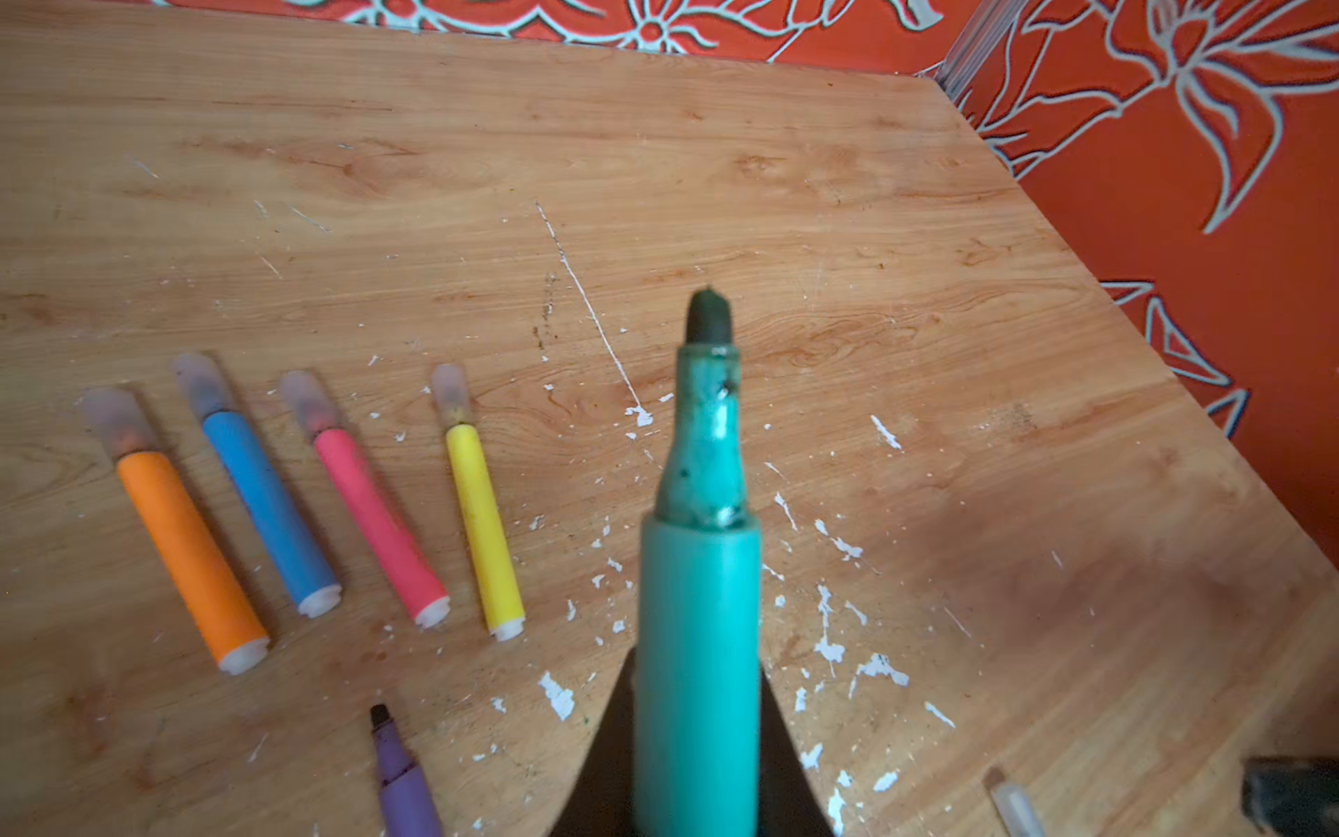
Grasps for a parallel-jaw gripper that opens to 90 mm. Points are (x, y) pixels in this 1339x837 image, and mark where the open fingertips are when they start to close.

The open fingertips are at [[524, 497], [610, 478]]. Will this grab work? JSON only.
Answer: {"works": false, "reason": "misses"}

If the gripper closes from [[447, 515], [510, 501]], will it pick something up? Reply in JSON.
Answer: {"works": true}

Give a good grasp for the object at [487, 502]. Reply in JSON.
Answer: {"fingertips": [[444, 543], [523, 516]]}

